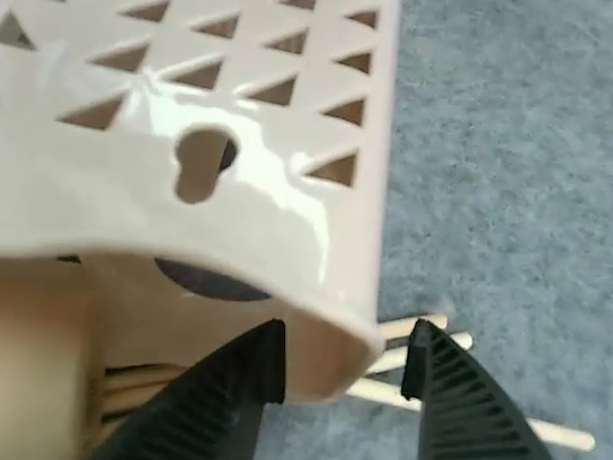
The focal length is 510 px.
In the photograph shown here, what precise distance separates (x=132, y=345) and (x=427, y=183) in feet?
0.397

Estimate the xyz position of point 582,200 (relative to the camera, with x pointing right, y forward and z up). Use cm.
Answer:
(11.0, 20.3, 1.2)

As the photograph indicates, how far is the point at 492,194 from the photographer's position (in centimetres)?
19.9

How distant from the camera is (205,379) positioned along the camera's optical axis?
10.2cm

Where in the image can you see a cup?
[10, 363]

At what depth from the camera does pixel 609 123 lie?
22.1cm

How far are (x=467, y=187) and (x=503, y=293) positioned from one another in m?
0.044

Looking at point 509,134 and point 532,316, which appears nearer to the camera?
point 532,316

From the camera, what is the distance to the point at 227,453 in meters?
0.087

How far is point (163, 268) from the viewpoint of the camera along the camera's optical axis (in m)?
0.167

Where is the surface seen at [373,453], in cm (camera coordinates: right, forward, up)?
(2.0, 15.3, -6.8)

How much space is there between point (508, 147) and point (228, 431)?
169mm

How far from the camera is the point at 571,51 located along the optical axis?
0.775ft

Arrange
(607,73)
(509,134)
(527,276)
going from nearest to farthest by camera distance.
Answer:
1. (527,276)
2. (509,134)
3. (607,73)

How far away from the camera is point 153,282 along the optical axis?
164 mm

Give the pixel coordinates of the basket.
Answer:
[169,150]

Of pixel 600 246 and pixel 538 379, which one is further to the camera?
pixel 600 246

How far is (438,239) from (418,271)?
16mm

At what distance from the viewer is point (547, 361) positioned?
0.173 m
